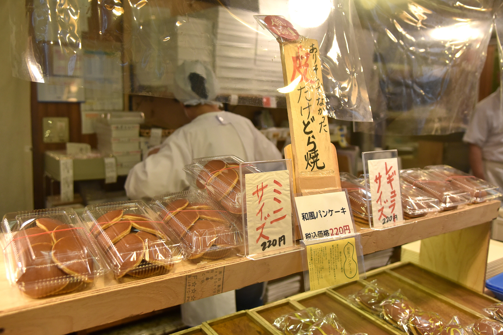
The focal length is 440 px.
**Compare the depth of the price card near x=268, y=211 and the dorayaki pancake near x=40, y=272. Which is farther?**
The price card

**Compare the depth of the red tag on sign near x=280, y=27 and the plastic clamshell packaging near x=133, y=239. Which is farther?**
The red tag on sign

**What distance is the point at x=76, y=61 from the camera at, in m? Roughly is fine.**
0.87 meters

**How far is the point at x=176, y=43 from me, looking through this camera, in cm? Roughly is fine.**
96 centimeters

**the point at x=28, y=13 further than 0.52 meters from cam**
Yep

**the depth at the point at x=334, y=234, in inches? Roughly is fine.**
35 inches

